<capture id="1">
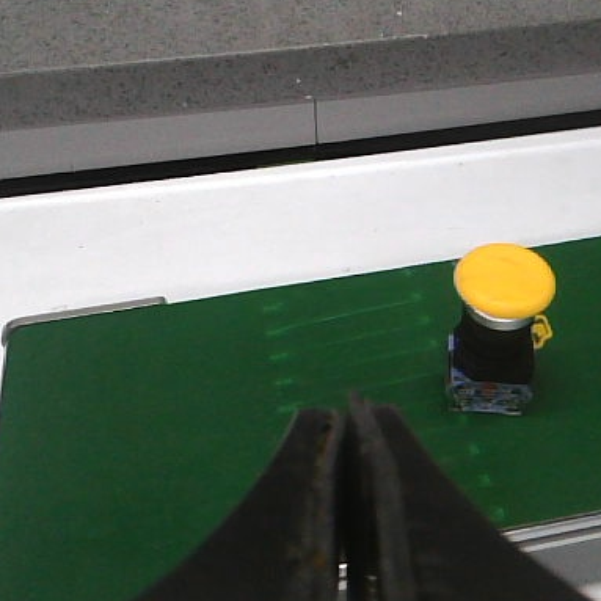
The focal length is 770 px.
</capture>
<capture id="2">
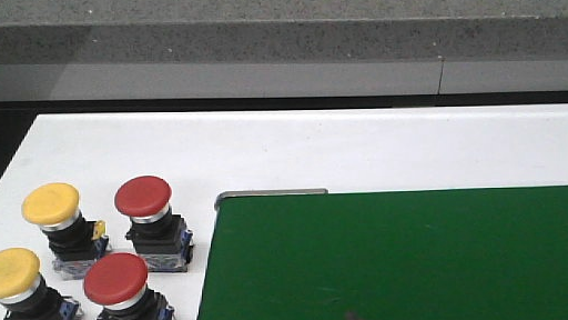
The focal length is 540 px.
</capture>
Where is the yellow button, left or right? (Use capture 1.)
Right.

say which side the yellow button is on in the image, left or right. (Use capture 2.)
Left.

